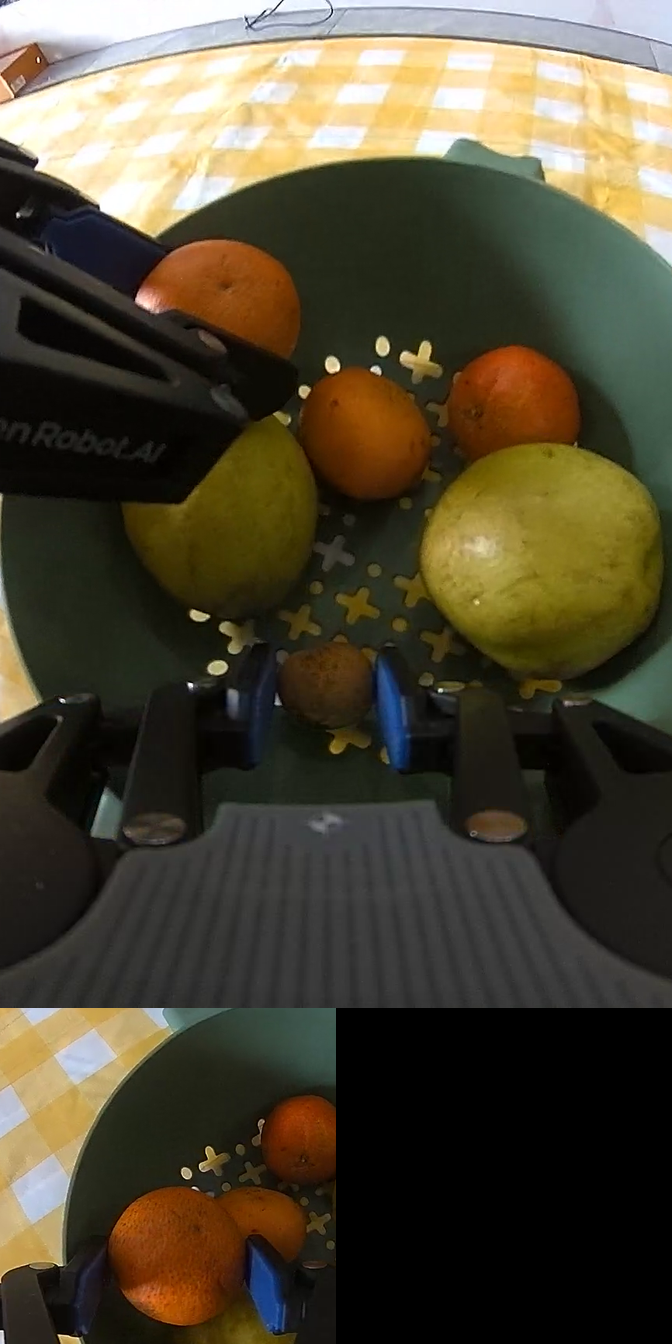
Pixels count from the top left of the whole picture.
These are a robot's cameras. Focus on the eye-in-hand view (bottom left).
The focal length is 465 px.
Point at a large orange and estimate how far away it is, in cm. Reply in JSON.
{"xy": [176, 1256], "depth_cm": 13.2}
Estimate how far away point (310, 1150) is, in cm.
20.5
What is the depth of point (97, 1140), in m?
0.165
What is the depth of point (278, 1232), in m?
0.188
